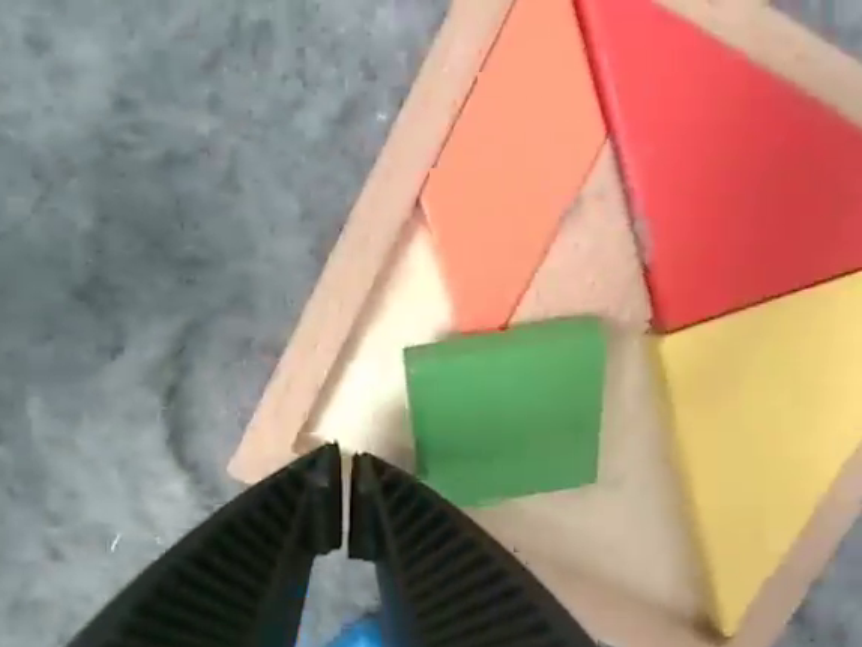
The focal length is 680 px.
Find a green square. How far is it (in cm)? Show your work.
Position in the image: (505, 407)
Edge pixels: (412, 429), (602, 398)
Apparent size = sqrt((602 - 412)^2 + (429 - 398)^2) = 193 px
Actual size: about 3.8 cm
Distance from the camera = focal length * actual size / apparent size = 680 * 3.8 / 193 = 13.4 cm
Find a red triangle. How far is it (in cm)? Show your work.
Position in the image: (712, 150)
Edge pixels: (619, 166), (838, 112)
Apparent size = sqrt((838 - 619)^2 + (166 - 112)^2) = 226 px
Actual size: about 4.3 cm
Distance from the camera = focal length * actual size / apparent size = 680 * 4.3 / 226 = 12.9 cm
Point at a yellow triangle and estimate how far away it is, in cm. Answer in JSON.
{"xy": [772, 452], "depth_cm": 14.1}
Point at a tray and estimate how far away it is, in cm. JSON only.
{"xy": [359, 276], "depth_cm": 13.2}
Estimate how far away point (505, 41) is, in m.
0.127
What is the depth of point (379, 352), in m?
0.139
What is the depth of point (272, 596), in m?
0.091
